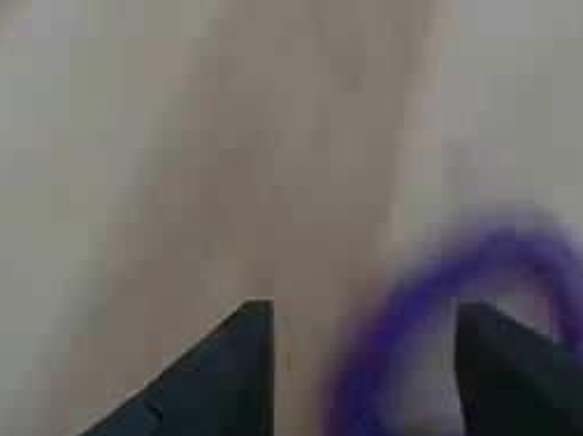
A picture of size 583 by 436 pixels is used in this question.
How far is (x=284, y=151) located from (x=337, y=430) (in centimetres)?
5.7

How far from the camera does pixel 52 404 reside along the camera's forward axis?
0.12m

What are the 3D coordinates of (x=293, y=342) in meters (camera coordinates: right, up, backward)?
(0.000, -0.021, -0.131)

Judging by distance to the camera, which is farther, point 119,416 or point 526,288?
point 526,288

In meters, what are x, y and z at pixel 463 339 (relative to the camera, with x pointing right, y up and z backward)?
(0.023, -0.016, -0.102)

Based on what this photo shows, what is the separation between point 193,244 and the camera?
0.14 metres

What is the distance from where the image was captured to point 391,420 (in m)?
0.12

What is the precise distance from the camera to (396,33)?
173 mm

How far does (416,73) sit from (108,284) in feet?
0.27

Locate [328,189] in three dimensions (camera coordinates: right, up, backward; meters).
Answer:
(0.007, 0.006, -0.149)

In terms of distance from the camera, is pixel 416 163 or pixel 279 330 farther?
pixel 416 163

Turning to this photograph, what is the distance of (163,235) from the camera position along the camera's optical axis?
142 millimetres

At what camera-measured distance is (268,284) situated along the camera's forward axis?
137 millimetres

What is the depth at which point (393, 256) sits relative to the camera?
0.14 meters

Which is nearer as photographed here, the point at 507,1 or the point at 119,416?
the point at 119,416

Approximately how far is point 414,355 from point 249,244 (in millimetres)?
36

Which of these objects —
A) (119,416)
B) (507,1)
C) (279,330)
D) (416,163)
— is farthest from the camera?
(507,1)

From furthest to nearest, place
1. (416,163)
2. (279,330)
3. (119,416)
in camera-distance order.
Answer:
(416,163) → (279,330) → (119,416)

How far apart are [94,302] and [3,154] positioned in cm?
3.9

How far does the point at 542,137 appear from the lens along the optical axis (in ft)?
0.52

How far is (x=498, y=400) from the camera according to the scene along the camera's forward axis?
8.9cm

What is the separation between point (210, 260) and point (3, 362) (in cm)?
3.9

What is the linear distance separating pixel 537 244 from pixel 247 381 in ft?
0.27
